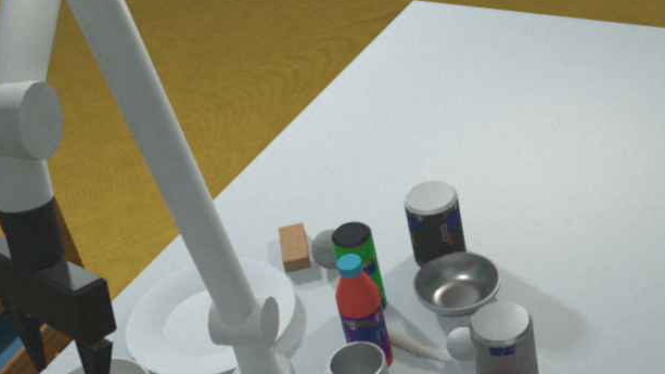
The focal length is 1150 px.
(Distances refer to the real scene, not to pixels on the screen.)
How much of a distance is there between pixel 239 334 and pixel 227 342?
24 mm

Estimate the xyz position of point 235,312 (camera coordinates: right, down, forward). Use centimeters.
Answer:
(-11.4, 14.9, 136.1)

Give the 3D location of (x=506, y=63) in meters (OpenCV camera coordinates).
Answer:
(0.303, -0.216, 2.022)

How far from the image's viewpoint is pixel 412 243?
160.4 centimetres

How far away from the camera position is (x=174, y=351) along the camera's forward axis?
1574 millimetres

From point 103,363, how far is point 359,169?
0.927 meters

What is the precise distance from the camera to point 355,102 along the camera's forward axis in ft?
6.607

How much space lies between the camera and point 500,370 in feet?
4.421

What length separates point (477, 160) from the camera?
71.04 inches

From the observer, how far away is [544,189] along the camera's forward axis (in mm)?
1715

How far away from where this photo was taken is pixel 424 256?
1596mm

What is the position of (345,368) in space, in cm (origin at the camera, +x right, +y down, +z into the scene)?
(1.6, 22.5, 142.8)

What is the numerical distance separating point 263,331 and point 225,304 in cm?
6.2

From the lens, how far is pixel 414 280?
1552 mm

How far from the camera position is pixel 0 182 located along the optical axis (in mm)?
929

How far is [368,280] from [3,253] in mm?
528
